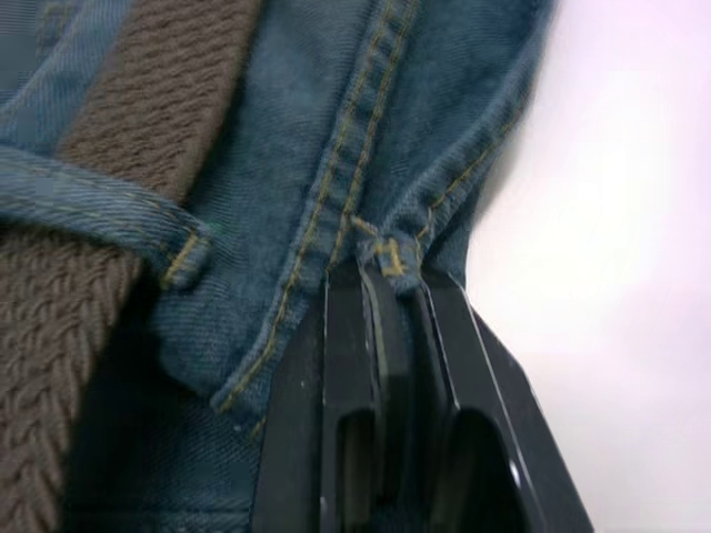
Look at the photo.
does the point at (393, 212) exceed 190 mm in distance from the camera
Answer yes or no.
no
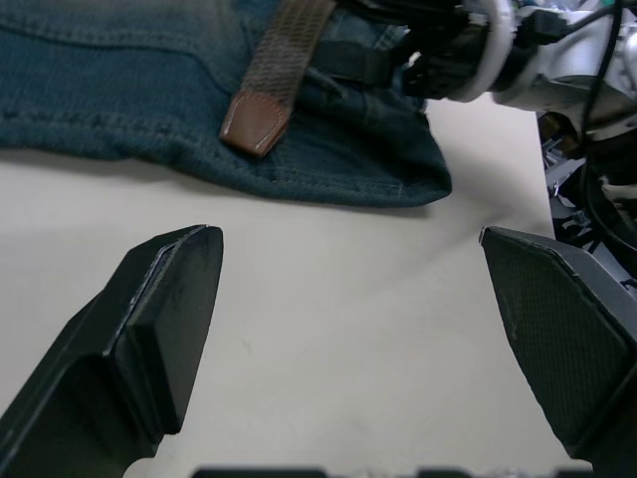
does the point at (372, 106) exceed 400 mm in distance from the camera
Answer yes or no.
no
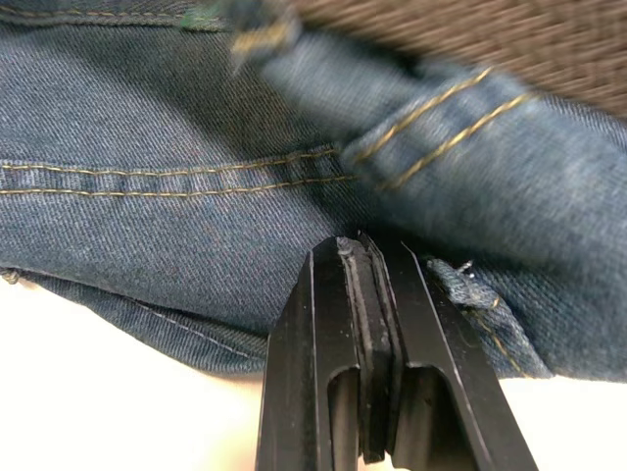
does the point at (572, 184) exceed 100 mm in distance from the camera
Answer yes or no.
no
